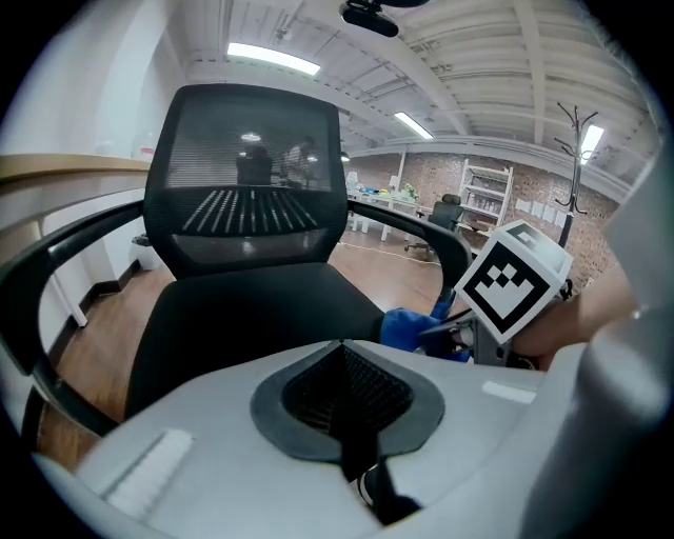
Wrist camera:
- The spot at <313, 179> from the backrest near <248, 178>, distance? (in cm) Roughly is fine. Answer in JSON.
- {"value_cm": 16}
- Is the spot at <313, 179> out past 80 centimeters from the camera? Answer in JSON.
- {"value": false}
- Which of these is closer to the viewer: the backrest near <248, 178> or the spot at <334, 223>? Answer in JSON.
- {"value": "backrest near <248, 178>"}
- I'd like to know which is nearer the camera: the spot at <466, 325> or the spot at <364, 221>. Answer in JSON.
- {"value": "spot at <466, 325>"}
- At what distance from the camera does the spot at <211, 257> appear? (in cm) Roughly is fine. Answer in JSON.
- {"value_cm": 34}
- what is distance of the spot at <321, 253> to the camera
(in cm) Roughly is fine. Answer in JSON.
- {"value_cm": 49}
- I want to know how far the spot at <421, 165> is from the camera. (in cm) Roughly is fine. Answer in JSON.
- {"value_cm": 381}
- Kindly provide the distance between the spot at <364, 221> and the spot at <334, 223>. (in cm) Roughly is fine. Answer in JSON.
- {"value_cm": 274}
